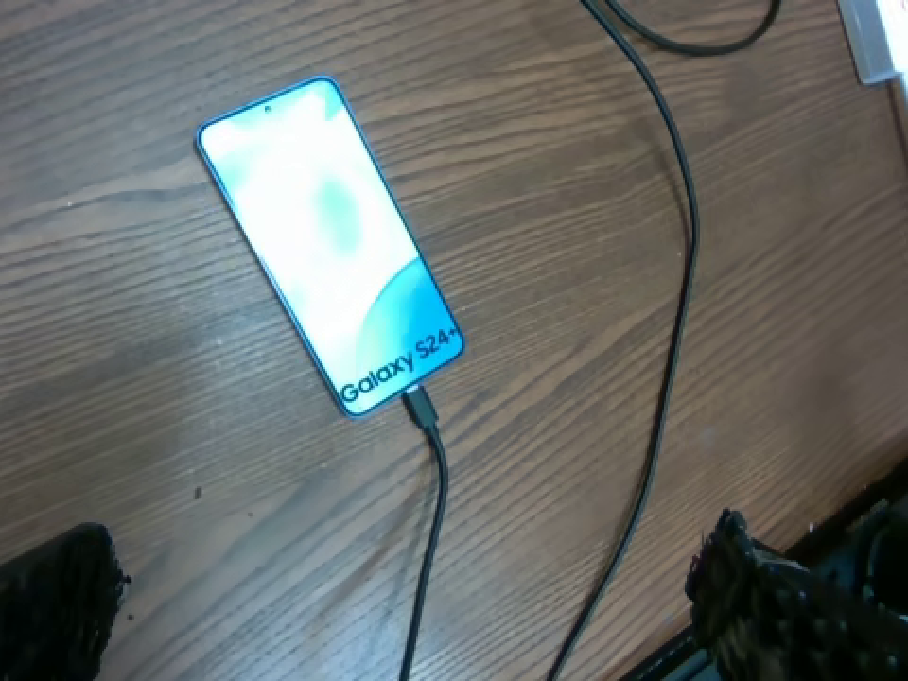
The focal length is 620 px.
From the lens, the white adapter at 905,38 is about 436 mm away.
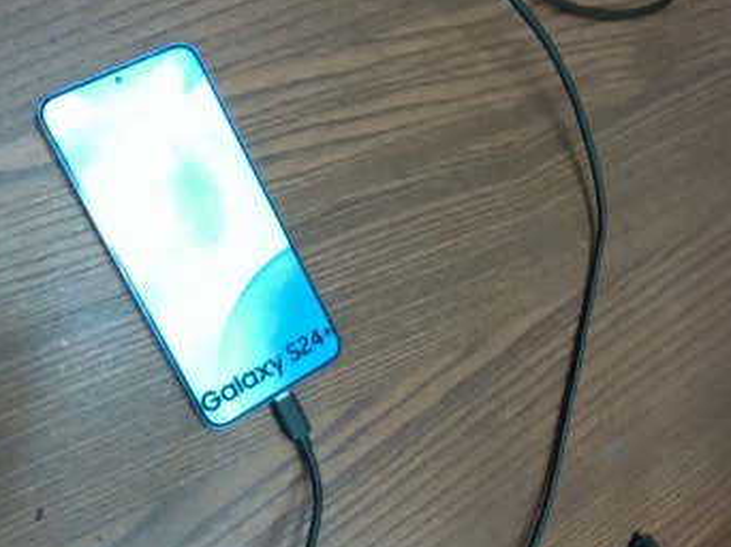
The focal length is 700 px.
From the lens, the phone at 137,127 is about 294 mm away.
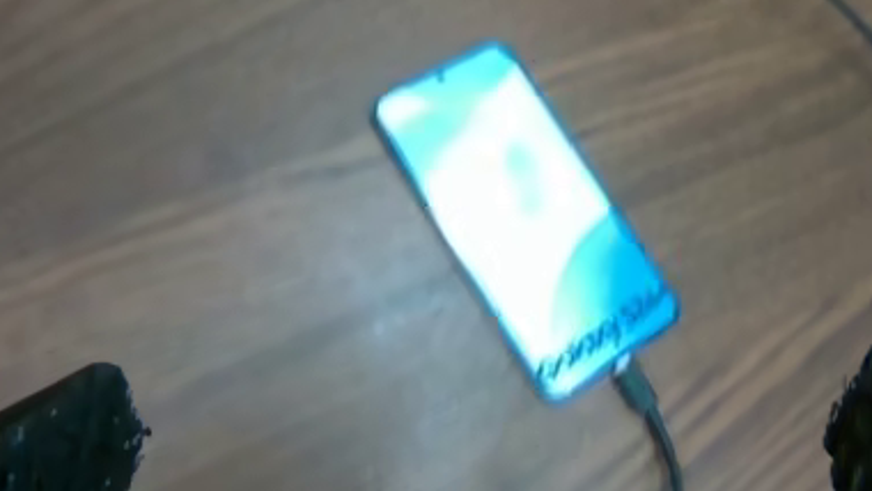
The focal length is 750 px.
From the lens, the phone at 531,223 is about 337 mm away.
